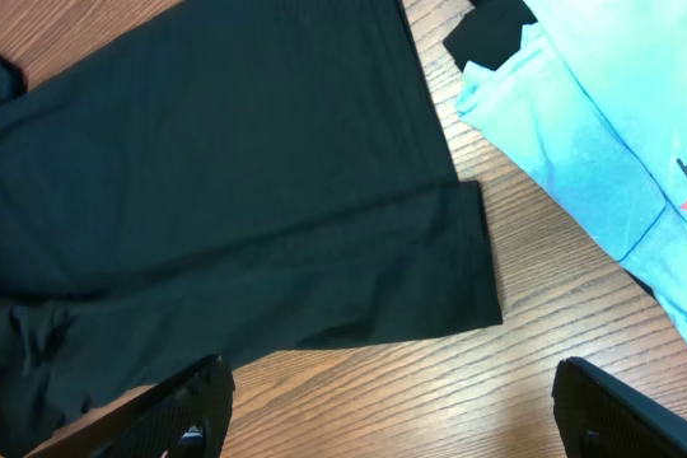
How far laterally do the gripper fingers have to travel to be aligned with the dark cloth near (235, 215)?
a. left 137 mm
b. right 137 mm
a. left 137 mm
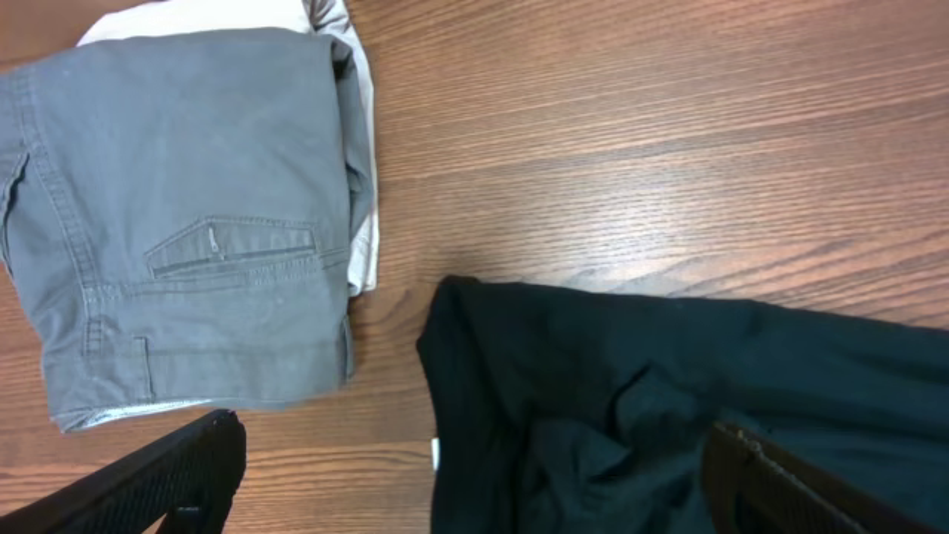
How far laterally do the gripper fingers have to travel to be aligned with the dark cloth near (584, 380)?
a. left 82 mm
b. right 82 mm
b. right 82 mm
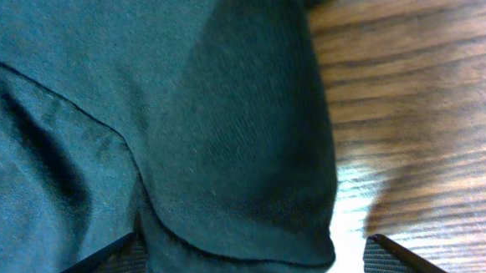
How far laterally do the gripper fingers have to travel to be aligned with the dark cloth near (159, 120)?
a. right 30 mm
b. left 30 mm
b. left 30 mm
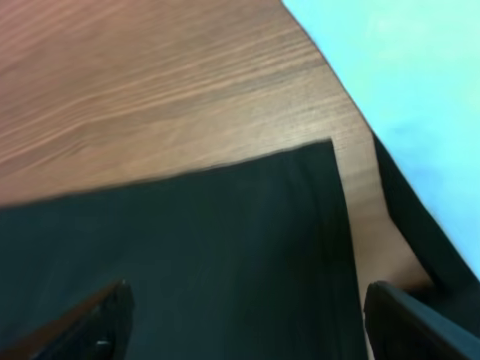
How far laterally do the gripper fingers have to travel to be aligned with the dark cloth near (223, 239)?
Left 20 mm.
